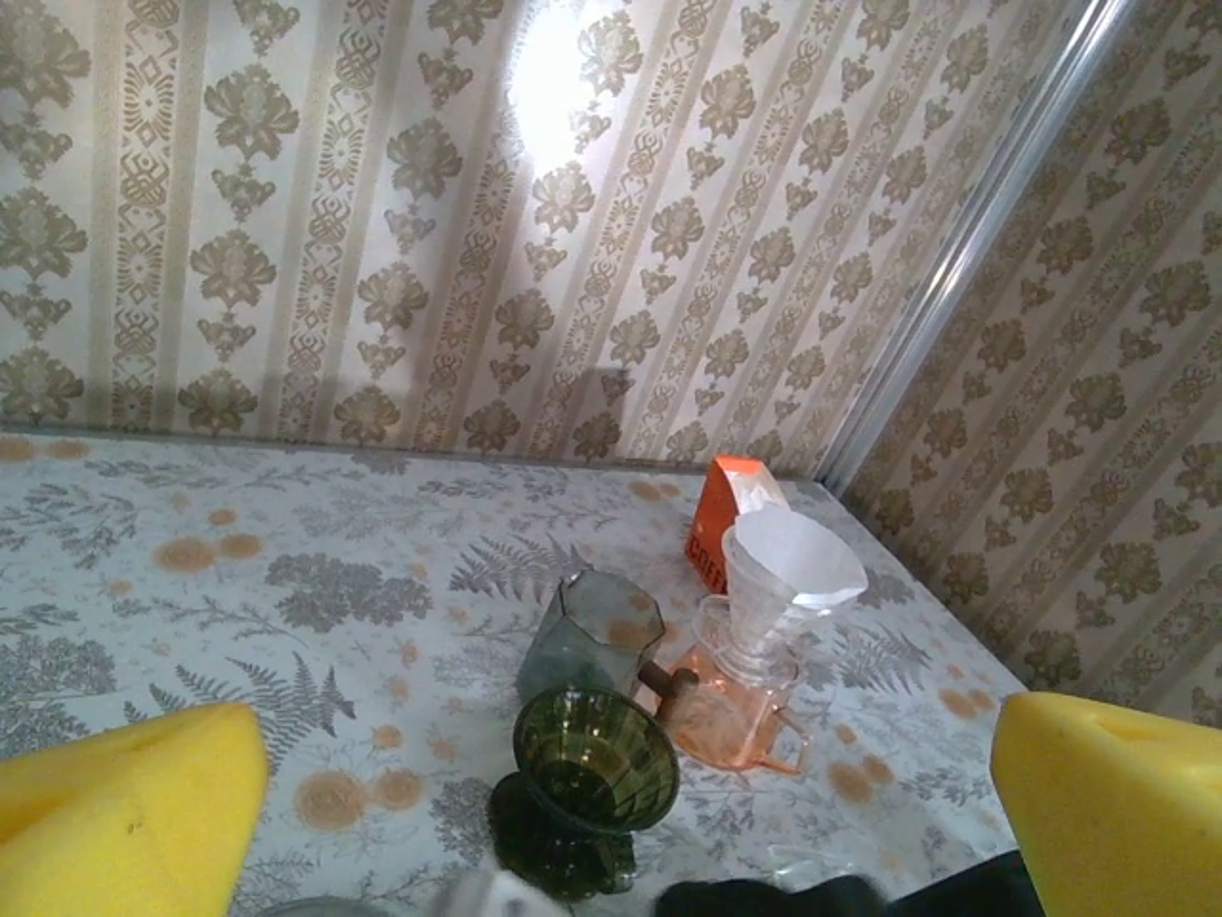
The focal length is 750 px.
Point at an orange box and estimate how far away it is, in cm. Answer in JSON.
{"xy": [732, 476], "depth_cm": 74.0}
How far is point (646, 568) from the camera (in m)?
0.773
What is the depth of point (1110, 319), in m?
0.842
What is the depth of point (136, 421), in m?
0.691
